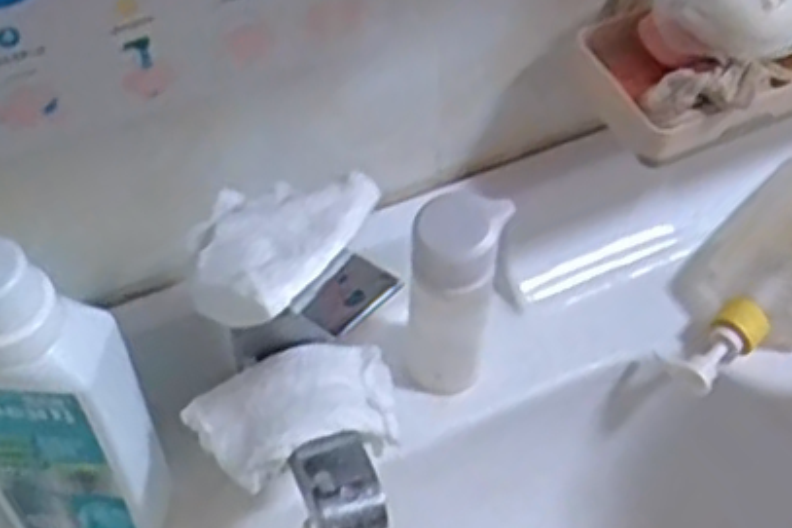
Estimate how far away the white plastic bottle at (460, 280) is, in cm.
60.2
